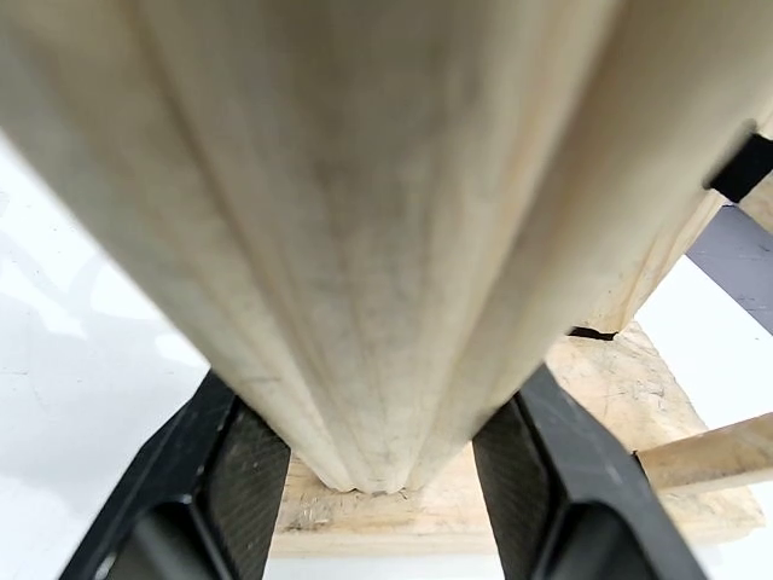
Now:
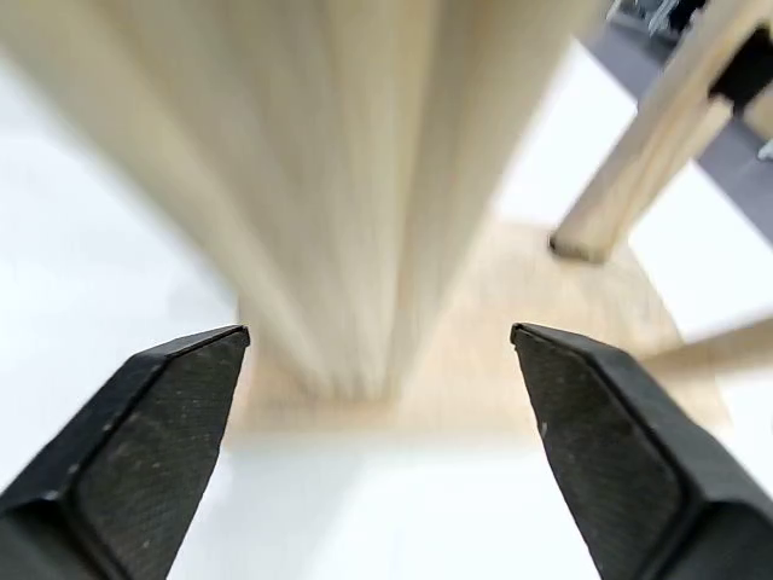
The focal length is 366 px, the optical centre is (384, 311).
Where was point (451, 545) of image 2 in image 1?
out of view
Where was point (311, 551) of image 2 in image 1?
out of view
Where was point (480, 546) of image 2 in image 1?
out of view
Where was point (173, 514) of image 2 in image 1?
on the gripper
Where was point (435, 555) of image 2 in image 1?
out of view
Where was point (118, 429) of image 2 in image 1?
on the gripper
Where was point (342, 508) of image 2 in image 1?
out of view
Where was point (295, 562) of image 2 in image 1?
out of view
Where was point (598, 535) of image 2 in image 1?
on the gripper
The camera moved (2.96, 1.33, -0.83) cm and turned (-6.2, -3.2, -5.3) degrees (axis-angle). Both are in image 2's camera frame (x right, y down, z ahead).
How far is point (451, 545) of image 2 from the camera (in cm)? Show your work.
Same point in image 1: out of view, so can't triangulate
Depth by eye ≈ 14.5 cm
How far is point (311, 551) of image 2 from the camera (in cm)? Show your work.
Same point in image 1: out of view, so can't triangulate
Depth by eye ≈ 13.4 cm
